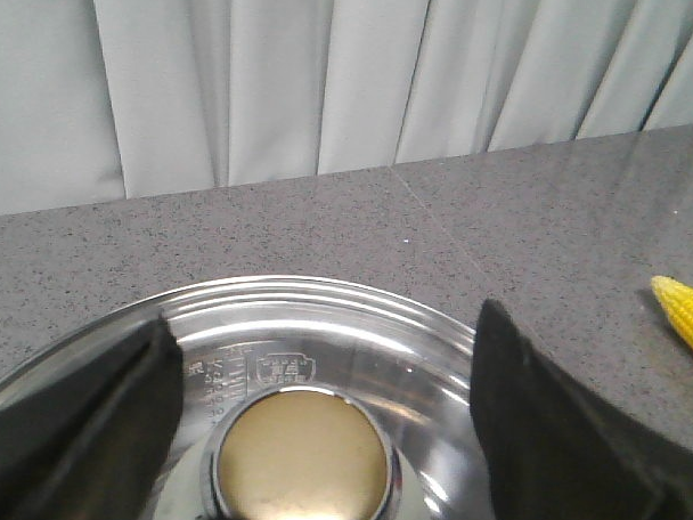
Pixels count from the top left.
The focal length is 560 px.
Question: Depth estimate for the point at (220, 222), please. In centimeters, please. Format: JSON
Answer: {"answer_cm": 50.2}

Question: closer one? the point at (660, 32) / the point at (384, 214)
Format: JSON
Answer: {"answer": "point at (384, 214)"}

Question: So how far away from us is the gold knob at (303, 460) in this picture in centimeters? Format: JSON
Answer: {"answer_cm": 12.8}

